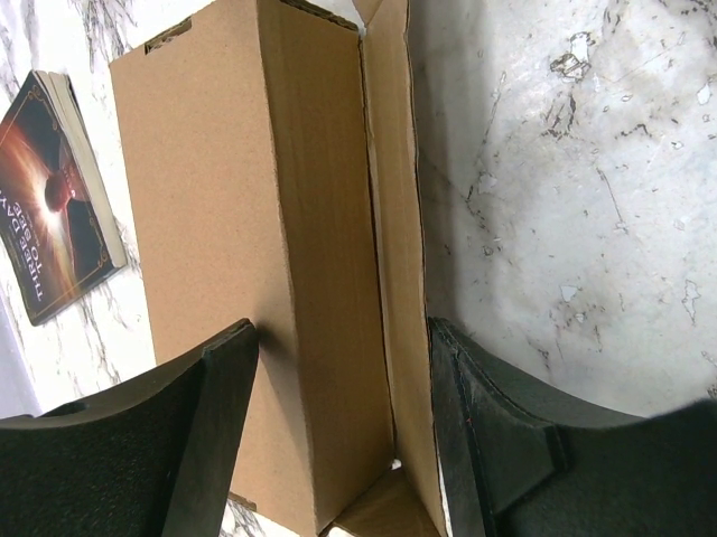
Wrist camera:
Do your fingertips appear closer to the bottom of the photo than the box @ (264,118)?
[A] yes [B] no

A

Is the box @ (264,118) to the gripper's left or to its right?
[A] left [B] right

A

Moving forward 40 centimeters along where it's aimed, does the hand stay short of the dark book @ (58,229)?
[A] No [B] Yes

A

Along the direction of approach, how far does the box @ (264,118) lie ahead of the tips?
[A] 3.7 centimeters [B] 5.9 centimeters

A

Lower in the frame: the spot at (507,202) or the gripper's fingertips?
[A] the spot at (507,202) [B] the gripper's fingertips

B

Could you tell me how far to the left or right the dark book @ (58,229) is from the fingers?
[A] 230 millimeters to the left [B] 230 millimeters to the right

A

